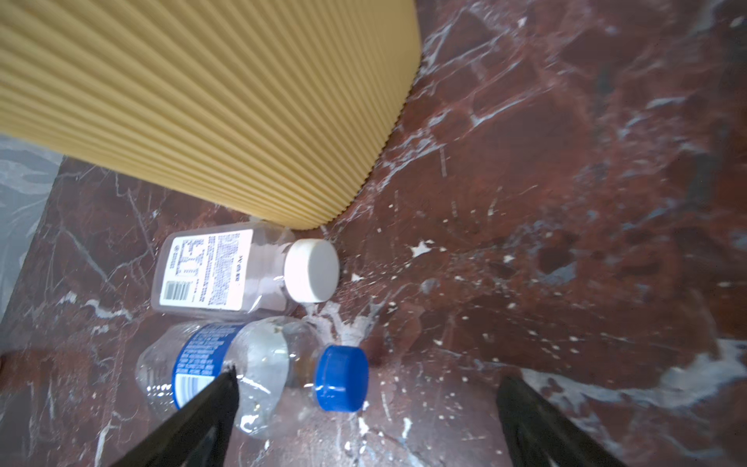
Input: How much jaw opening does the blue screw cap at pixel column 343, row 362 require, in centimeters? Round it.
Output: ~3 cm
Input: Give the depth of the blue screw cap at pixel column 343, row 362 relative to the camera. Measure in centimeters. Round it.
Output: ~14 cm
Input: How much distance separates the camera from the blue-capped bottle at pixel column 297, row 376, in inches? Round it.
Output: ~6 in
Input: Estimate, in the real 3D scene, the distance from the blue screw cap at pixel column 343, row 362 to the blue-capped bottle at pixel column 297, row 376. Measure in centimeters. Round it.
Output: ~3 cm
